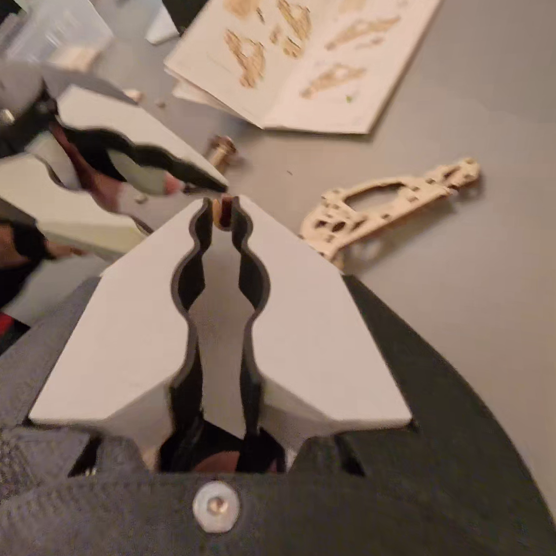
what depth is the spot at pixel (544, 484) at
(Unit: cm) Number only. 15.4
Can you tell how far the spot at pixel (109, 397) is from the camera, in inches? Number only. 2.6
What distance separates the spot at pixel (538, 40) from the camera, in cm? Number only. 22.1
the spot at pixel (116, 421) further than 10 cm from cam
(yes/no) No.
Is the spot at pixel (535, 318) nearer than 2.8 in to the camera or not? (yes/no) No.
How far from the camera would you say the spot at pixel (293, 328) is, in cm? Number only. 8.3
